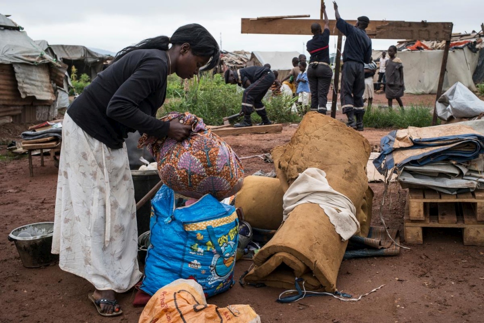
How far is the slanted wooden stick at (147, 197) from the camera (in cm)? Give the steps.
Edge pixels: (136, 208), (162, 182)
Real span ≈ 26.0 cm
Span in pixels = √((162 - 136)² + (208 - 182)²) = 37 px
Focal length ≈ 460 px
Distance from the camera = focal length × real span / span in pixels = 460 × 26.0 / 37 = 323.2 cm
